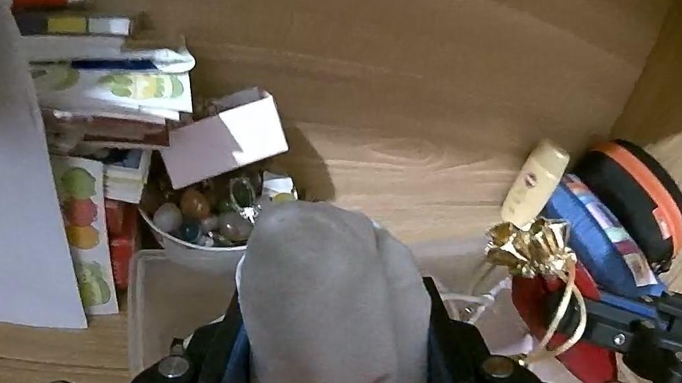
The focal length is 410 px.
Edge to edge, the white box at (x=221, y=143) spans 3.2 cm.
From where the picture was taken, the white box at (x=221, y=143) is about 22.1 cm away.
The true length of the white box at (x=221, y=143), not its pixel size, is 6.9 cm.
